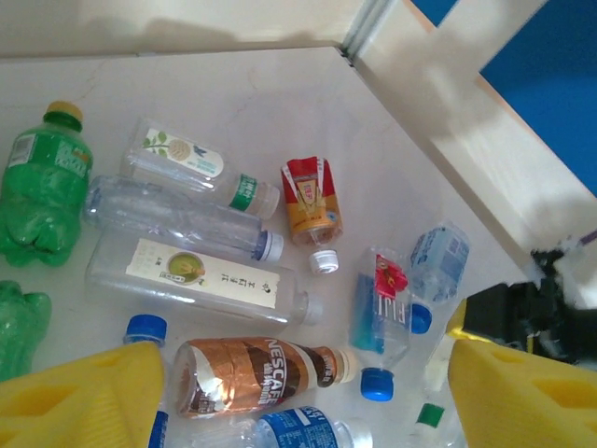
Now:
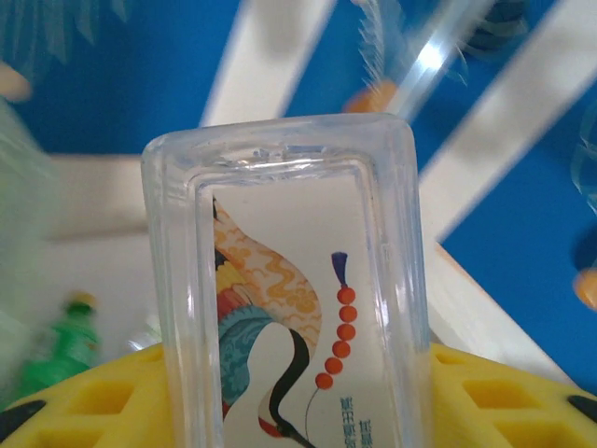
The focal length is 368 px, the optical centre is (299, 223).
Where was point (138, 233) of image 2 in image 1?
[127, 55]
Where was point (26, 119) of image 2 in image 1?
out of view
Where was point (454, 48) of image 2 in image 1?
out of view
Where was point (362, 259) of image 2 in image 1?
out of view
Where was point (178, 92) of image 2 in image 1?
out of view
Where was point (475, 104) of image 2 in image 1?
out of view
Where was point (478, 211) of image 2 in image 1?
[538, 24]
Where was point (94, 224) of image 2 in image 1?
[71, 37]
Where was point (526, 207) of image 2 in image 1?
out of view
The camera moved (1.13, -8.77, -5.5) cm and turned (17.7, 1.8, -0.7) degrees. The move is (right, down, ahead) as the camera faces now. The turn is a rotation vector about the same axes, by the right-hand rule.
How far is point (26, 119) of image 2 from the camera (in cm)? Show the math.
In image 1: out of view, so can't triangulate
Depth by eye: about 38.9 cm
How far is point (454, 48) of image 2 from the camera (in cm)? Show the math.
In image 1: out of view, so can't triangulate
Depth by eye: about 66.2 cm
